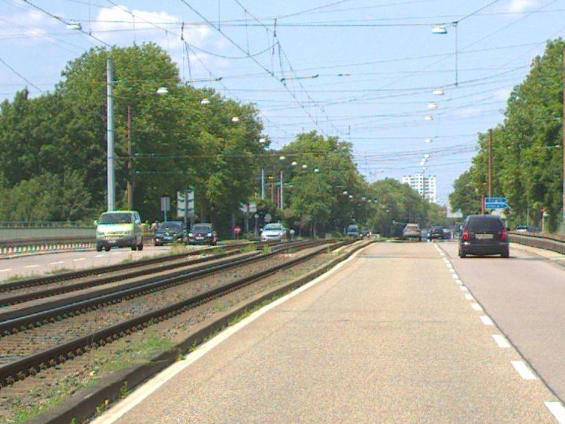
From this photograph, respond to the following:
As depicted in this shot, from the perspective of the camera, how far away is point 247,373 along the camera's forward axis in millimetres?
24642

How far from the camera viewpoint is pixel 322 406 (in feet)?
67.0

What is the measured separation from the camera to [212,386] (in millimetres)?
22616

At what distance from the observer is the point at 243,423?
1883 centimetres

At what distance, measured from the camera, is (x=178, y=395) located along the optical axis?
21616 mm
